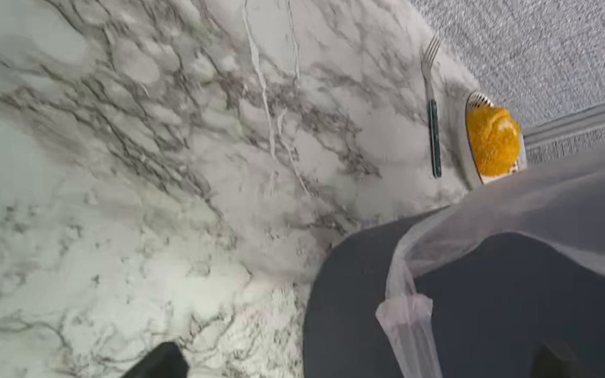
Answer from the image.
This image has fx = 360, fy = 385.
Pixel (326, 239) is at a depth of 32.2 centimeters.
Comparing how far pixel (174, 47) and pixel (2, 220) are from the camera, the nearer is pixel (2, 220).
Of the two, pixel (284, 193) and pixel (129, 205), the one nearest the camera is pixel (129, 205).
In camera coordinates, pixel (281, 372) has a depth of 27.1 centimeters.
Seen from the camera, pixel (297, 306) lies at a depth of 28.9 centimeters.
